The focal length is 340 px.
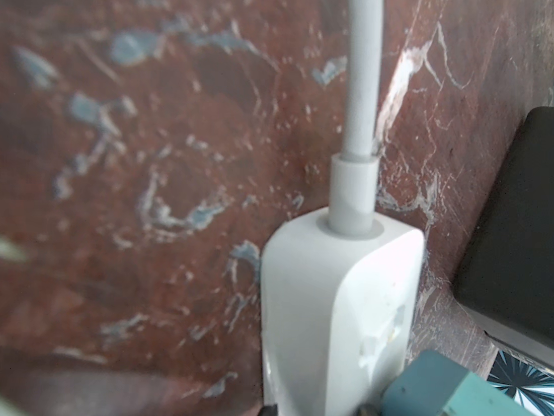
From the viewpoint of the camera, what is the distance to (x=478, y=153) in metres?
0.18

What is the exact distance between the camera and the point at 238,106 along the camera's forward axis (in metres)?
0.07

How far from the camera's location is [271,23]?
70 millimetres

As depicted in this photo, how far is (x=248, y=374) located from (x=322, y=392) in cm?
2.5

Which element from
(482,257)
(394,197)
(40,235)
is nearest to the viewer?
(40,235)

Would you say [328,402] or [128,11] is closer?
[128,11]

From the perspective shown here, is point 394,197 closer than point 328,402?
No

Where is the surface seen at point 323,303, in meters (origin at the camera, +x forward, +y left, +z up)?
(0.072, -0.010, -0.019)

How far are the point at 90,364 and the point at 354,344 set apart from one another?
2.12 inches

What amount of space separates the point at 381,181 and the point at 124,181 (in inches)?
3.30

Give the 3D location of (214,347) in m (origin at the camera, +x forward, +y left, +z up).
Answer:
(0.083, 0.015, -0.032)

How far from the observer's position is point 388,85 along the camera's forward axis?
0.10 metres

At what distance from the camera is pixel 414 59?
109mm

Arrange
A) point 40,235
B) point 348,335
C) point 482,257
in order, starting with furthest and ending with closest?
point 482,257 > point 348,335 > point 40,235

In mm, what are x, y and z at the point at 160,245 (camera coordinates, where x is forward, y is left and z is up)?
(67, 22, -7)

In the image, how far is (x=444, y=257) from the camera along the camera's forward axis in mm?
189

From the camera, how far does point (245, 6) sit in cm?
6.6

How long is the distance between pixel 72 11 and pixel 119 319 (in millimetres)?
46

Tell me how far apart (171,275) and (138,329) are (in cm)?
1.1

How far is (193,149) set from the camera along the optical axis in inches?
2.60

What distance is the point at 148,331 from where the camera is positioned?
0.07m

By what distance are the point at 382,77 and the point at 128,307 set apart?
8.7 centimetres

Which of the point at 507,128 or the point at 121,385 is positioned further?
the point at 507,128
